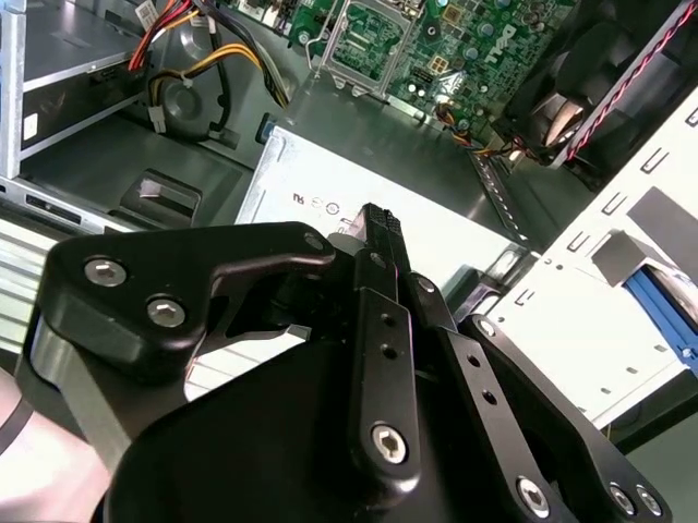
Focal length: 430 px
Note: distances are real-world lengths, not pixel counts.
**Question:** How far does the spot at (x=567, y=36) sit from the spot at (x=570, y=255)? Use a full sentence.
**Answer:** The straight-line distance between the spot at (x=570, y=255) and the spot at (x=567, y=36) is 4.9 inches.

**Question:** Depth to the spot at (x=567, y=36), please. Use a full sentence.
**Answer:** Looking through the camera, the spot at (x=567, y=36) is about 9.2 inches away.

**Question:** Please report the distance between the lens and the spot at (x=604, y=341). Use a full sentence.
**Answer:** Measured from the camera, the spot at (x=604, y=341) is 18.1 inches away.

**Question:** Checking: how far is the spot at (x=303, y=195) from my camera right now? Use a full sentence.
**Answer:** The distance between the camera and the spot at (x=303, y=195) comes out to 8.2 inches.

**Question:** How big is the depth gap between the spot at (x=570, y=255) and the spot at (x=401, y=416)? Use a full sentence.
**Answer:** Depth-wise, the spot at (x=570, y=255) exceeds the spot at (x=401, y=416) by 5.2 inches.

